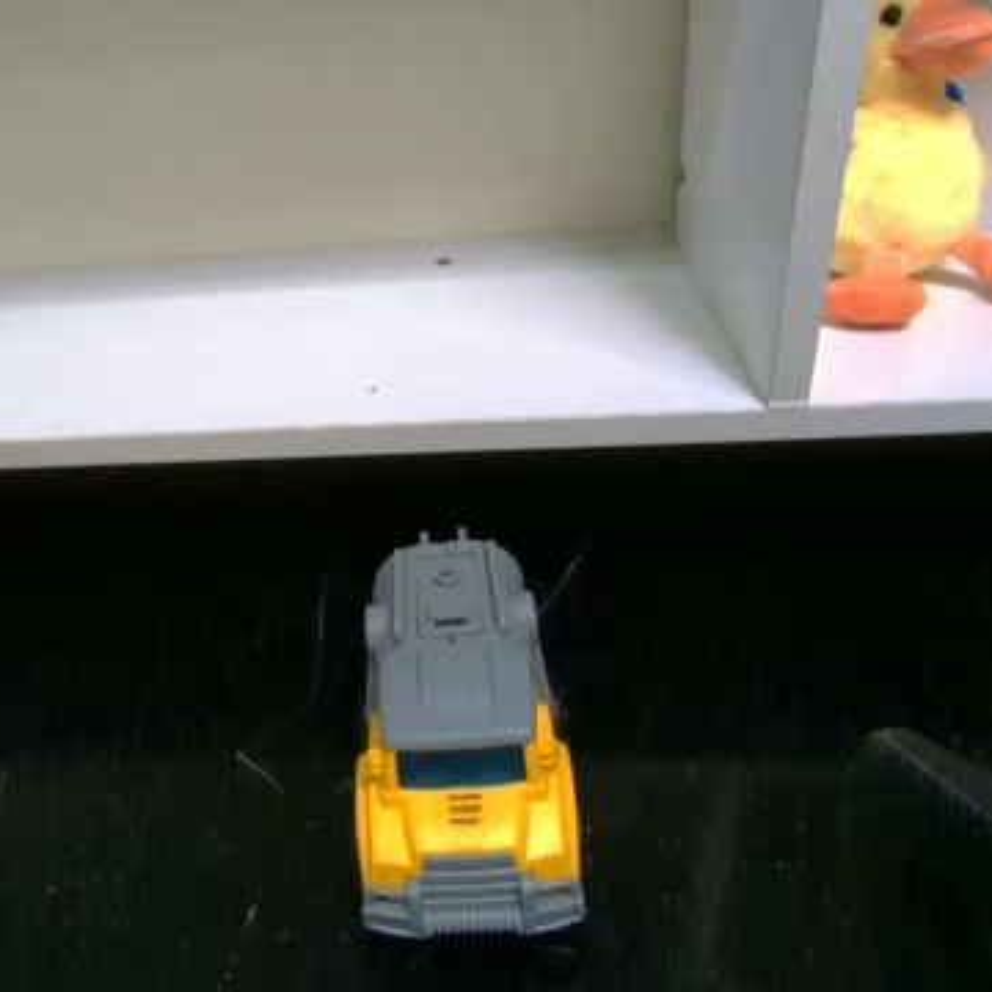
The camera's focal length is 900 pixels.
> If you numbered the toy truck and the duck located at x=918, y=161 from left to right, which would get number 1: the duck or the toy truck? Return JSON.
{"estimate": "the toy truck"}
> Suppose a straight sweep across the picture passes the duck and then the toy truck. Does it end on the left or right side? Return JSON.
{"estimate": "left"}
